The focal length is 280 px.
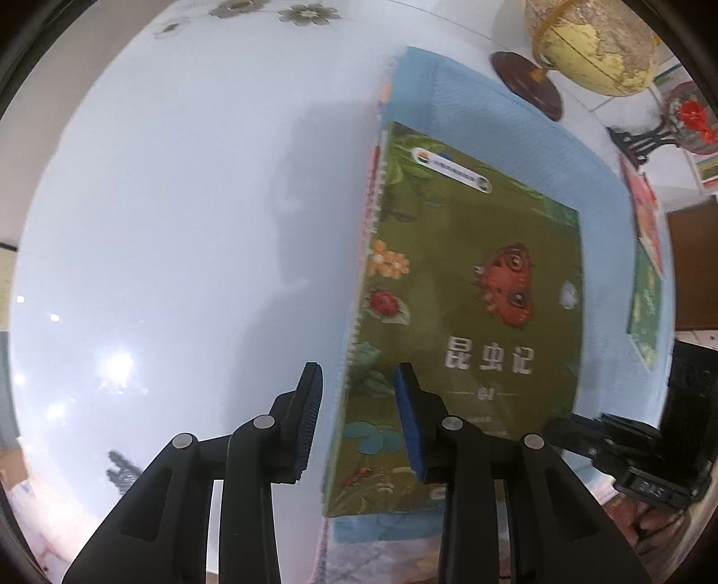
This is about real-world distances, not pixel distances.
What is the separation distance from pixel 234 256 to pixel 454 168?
147mm

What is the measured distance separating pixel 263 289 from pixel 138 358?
11.2cm

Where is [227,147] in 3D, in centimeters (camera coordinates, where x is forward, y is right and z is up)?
(17.3, -9.9, 11.7)

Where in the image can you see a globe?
(592, 45)

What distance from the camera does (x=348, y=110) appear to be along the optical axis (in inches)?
7.58

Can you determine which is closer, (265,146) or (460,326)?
(460,326)

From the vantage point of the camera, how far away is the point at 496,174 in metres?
0.14

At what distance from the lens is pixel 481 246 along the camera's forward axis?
0.441 ft

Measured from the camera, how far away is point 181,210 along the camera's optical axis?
16.4cm

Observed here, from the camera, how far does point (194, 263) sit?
164mm

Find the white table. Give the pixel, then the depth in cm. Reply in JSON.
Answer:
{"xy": [180, 225], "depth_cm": 16.3}

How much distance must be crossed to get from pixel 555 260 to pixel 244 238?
20.9 cm

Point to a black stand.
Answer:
(637, 143)

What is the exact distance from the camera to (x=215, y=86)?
6.85 inches

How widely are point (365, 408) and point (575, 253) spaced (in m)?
0.18

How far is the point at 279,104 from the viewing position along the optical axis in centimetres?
18.3

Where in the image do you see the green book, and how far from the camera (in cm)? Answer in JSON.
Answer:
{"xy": [470, 288], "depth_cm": 13.1}

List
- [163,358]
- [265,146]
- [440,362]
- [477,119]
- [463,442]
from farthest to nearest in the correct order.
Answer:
[477,119] > [265,146] > [163,358] > [440,362] > [463,442]

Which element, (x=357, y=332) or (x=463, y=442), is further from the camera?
(x=357, y=332)

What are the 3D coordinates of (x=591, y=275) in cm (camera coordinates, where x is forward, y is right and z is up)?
(22.8, 26.8, 2.7)

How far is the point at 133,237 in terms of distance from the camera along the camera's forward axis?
155 mm
